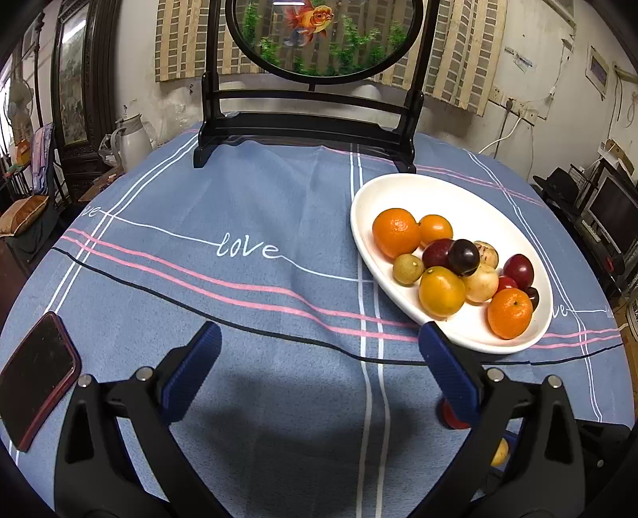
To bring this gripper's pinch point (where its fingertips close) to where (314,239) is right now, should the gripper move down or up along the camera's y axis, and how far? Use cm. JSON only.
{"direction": "up", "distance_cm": 4.8}

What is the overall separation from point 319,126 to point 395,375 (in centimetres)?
37.4

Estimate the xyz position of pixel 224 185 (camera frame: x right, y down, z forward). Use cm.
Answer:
(-12.1, -8.6, 29.0)

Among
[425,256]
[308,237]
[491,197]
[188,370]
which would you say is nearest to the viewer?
[188,370]

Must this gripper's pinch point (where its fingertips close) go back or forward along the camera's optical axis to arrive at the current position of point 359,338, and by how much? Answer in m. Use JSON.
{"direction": "forward", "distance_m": 0.041}

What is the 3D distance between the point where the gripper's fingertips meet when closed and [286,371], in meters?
0.05

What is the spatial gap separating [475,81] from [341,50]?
764mm

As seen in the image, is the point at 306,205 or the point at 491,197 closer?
the point at 306,205

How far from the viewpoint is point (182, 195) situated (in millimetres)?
268

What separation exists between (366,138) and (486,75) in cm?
77.5

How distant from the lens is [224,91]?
31.9cm

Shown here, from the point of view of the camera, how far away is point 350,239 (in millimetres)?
241

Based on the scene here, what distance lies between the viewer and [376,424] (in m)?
0.13

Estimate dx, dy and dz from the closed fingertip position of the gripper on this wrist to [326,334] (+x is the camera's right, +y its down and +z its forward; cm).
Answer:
(0.5, 2.3, 3.5)

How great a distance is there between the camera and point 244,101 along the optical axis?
35.14 inches

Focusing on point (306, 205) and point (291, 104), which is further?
point (291, 104)

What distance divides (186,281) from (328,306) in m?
0.12

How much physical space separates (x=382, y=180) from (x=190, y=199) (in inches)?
9.16

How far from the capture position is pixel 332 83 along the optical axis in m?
0.32

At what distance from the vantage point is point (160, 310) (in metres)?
0.16

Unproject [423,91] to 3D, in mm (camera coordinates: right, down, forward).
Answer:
(417, -642, 758)

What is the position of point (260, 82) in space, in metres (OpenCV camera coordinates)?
(-0.246, -0.723, 0.838)

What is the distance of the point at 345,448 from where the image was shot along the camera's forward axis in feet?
0.38

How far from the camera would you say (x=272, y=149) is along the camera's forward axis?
37.5cm

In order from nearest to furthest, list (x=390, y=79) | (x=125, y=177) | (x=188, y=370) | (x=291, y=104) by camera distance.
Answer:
(x=188, y=370) < (x=125, y=177) < (x=390, y=79) < (x=291, y=104)

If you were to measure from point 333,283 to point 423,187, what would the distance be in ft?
0.64
